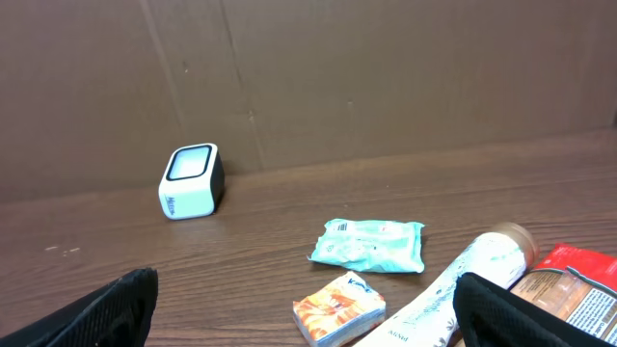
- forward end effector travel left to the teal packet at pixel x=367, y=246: 0.214 m
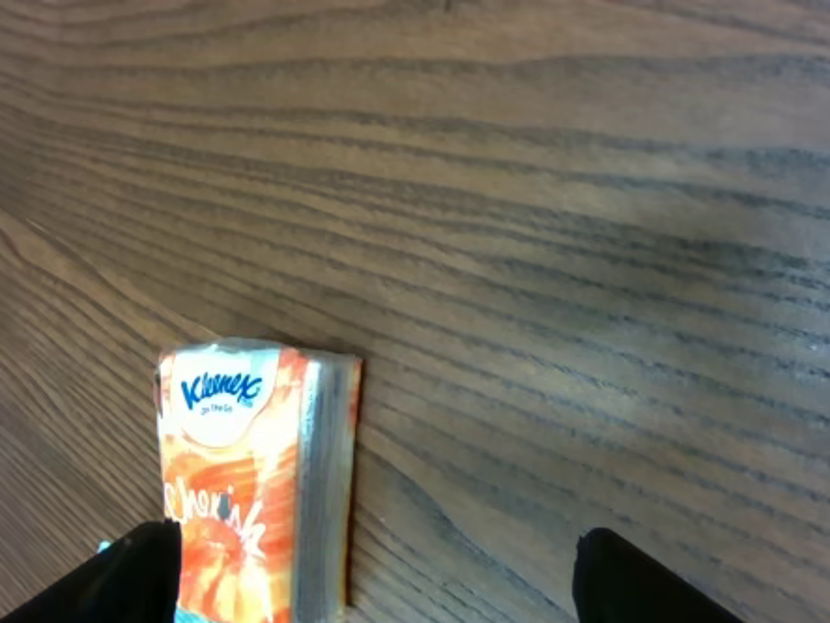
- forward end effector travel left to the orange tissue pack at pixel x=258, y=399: 0.059 m
